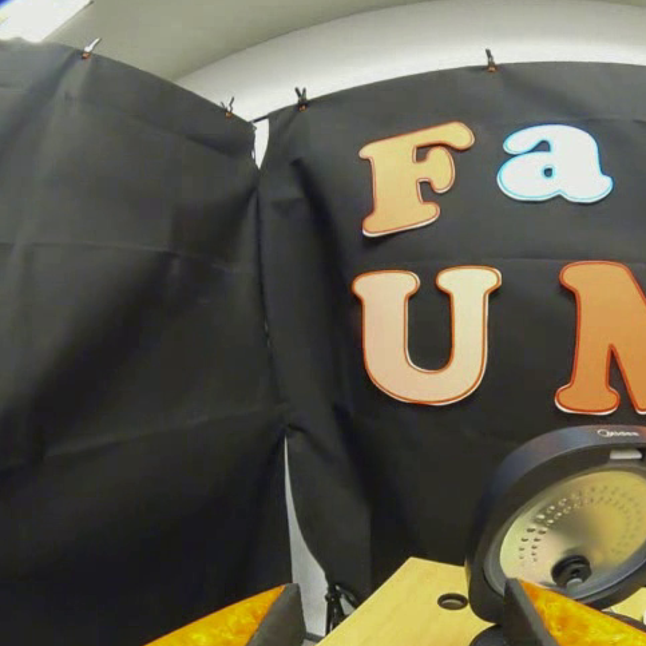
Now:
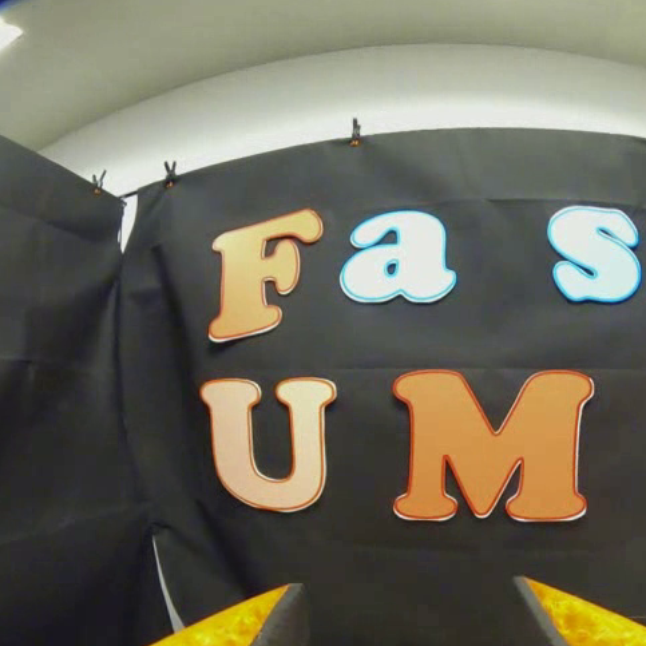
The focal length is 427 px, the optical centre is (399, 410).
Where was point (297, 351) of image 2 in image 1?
[455, 244]
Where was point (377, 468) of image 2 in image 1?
[539, 359]
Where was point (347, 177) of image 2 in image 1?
[490, 96]
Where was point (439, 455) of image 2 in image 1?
[605, 344]
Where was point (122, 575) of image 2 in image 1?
[248, 484]
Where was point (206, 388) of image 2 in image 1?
[359, 281]
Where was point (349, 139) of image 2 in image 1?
[485, 66]
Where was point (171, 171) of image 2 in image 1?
[303, 96]
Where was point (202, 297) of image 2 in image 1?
[352, 199]
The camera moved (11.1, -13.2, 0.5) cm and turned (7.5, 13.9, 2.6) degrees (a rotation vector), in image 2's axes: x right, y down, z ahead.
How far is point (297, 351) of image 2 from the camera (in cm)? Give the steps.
In image 1: (455, 244)
Lens distortion: too large to triangulate
Depth by eye ~ 83.6 cm
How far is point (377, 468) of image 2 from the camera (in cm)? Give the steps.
In image 1: (539, 359)
Lens distortion: too large to triangulate
Depth by eye ~ 79.6 cm
